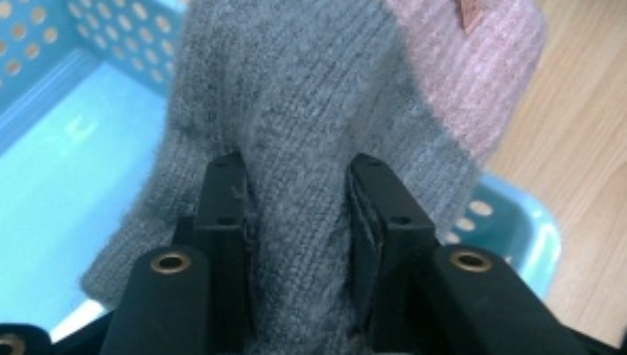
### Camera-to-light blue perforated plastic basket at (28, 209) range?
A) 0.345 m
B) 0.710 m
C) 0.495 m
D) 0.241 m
D)

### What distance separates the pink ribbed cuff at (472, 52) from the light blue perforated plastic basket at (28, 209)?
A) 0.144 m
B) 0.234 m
B)

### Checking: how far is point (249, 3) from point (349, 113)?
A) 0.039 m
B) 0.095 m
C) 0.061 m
A)

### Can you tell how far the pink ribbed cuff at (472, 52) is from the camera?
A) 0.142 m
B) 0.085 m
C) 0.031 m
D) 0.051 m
A)

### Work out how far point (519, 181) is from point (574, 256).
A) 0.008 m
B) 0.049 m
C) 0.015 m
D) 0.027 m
B)

